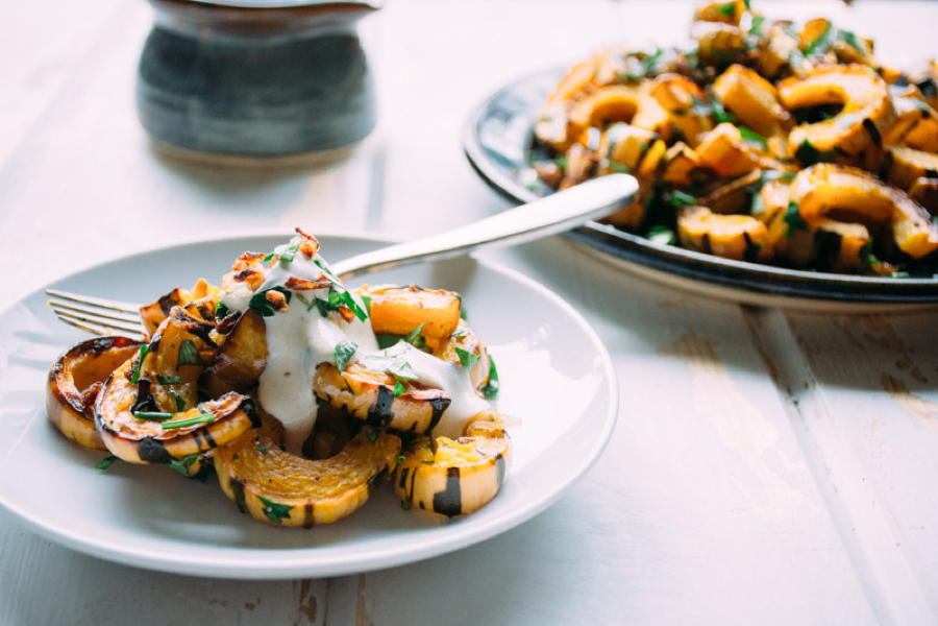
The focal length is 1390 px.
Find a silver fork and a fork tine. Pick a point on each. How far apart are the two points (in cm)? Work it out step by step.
Silver fork: pixel (400, 254), depth ≈ 51.4 cm
Fork tine: pixel (95, 301), depth ≈ 47.6 cm
Offset in the image plane ≈ 10.4 cm
Depth offset = 51.4 - 47.6 = 3.8 cm
Straight-line distance = √(offset in the image plane² + depth offset²) = √(10.4² + 3.8²) = 11.1 cm
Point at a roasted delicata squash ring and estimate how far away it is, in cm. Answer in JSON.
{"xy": [301, 477], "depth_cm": 39.7}
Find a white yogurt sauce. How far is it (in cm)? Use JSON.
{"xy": [320, 343], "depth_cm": 41.3}
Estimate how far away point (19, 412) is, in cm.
42.6
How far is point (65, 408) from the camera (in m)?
0.412
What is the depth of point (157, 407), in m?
0.402
